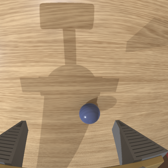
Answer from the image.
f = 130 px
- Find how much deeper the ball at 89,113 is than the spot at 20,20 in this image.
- approximately 6.0 cm
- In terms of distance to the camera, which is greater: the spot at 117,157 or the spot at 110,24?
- the spot at 117,157
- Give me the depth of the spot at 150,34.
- approximately 16.7 cm
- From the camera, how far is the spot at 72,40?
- approximately 15.8 cm
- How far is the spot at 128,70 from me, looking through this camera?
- approximately 19.5 cm
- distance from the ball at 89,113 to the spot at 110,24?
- approximately 12.7 cm
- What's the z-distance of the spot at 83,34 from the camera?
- approximately 15.6 cm
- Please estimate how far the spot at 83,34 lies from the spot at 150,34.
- approximately 10.0 cm
